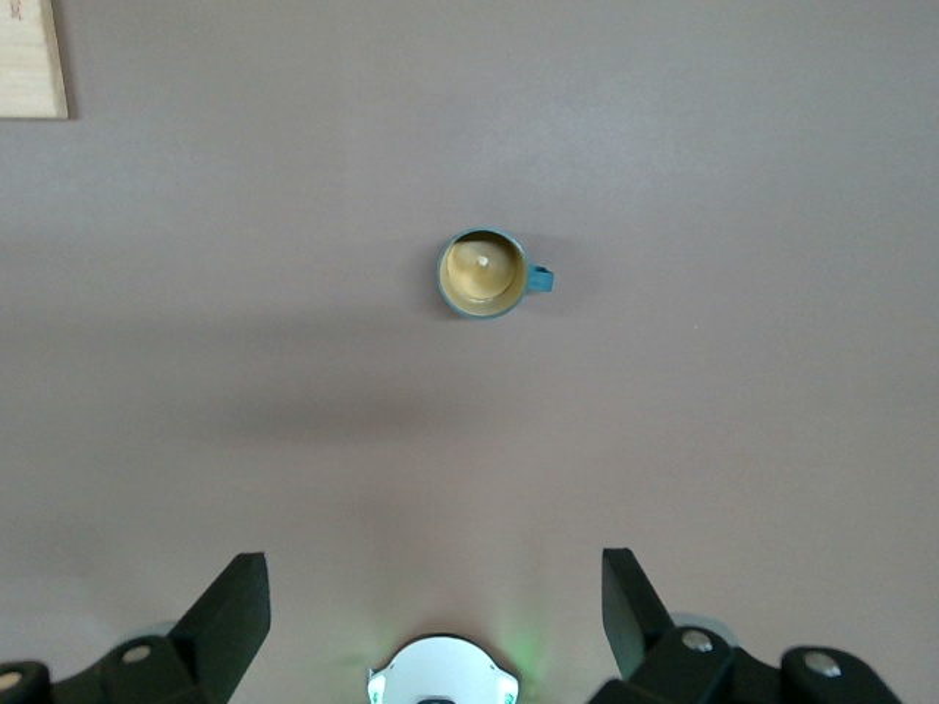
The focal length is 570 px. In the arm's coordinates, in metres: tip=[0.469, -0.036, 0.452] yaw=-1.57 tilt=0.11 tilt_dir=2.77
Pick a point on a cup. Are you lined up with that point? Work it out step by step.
Cup: at (487, 275)
Spot straight below the gripper: (475, 318)
Offset right in the image ≈ 0.013 m
Offset up in the image ≈ 0.046 m
Image right, in the arm's axes = (cos(yaw), sin(yaw)) = (cos(-1.57), sin(-1.57)) = (0.001, -1.000)
Image up, in the arm's axes = (-sin(yaw), cos(yaw)) = (1.000, 0.001)
Move = offset right × image right + offset up × image up = 0.013 × (0.001, -1.000) + 0.046 × (1.000, 0.001) = (0.046, -0.013) m
Goal = tip + move = (0.469, -0.036) + (0.046, -0.013) = (0.515, -0.049) m
Length of the move = √(0.046² + (-0.013)²) = 0.048 m
Lined up (within 0.02 m)? 0.048 ≥ 0.02, so no
